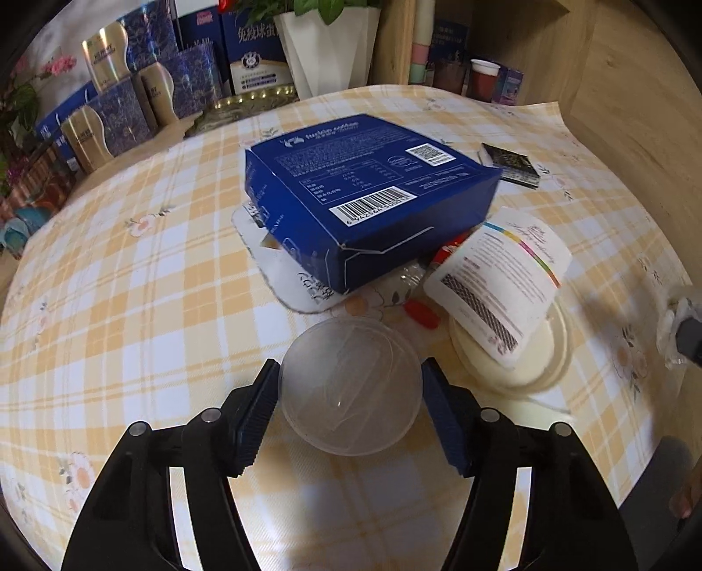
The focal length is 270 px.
How far off is the spot at <457, 182> from the spot at <403, 389>, in centimetres? Tell me briefly.
Answer: That's roughly 11.1 centimeters.
If I'm looking through this camera, how far away is the spot at <403, 389>, in centimetres? Tell me briefly.
Answer: The spot at <403, 389> sits about 12.5 centimeters away.
Find which of the spot at <457, 182> and the spot at <300, 91> lies farther from the camera. Tell me briefly.
Answer: The spot at <300, 91>, it's more distant.
What's the depth to the spot at <395, 240>, in centimetres? Tell me briefly.
Answer: Somewhere near 12.1 centimeters.
What's the z-distance of the spot at <393, 433> from the camera, in centimetres? Tell me briefly.
Answer: 11.3 centimeters or so.
how about the spot at <164, 145>, is it farther than 19 centimeters from the camera
Answer: yes
the depth at the spot at <206, 120>, in centimetres? Tell me briefly.
Answer: Somewhere near 38.2 centimeters.
